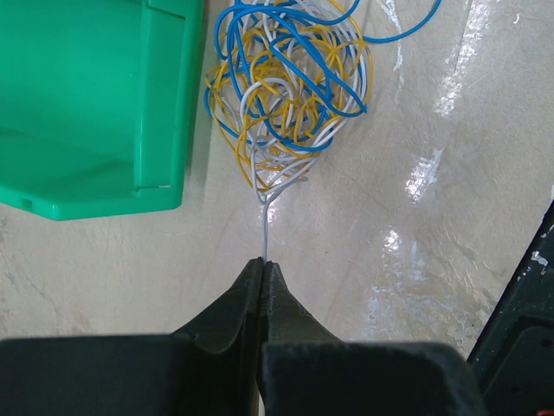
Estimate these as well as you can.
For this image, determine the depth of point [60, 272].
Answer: approx. 28.6 cm
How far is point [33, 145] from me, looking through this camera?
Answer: approx. 22.5 cm
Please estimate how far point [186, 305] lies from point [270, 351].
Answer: approx. 25.4 cm
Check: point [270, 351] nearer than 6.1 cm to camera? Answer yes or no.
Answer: yes
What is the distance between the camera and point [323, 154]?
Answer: approx. 20.5 cm
